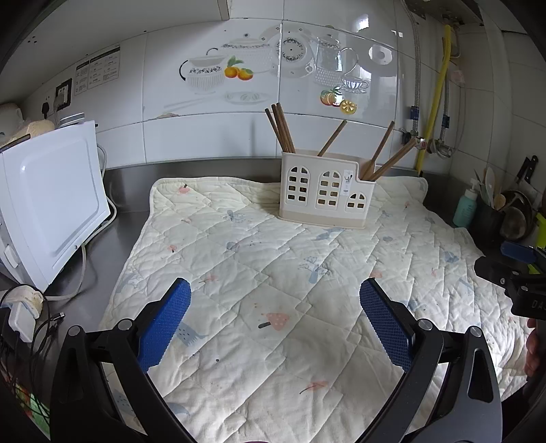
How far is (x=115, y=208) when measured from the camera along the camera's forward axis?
440mm

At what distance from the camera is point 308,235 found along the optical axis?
39.7 cm

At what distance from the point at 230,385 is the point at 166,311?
0.443 ft

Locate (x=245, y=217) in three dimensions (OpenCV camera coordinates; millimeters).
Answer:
(-64, -7, 444)

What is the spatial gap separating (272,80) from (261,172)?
0.724ft

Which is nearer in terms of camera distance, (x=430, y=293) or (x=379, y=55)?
(x=430, y=293)

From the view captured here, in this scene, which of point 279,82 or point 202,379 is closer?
point 202,379

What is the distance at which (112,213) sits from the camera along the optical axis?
428mm

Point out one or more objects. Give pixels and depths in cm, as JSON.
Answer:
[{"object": "steel bench", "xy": [133, 184], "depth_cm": 45.0}, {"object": "quilted mat", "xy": [273, 272], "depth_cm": 30.0}]

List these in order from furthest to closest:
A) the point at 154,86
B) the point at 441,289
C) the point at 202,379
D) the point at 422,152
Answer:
the point at 422,152 → the point at 154,86 → the point at 441,289 → the point at 202,379

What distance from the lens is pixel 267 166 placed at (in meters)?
0.480

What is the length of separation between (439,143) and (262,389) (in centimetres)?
73.6

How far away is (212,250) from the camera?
1.110 feet

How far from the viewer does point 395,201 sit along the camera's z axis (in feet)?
1.796

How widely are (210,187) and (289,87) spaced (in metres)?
0.298

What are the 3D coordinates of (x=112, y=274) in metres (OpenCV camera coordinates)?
(-0.285, 0.094, 0.278)

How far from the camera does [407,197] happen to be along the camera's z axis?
55.3cm

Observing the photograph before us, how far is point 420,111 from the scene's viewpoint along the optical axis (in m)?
0.458
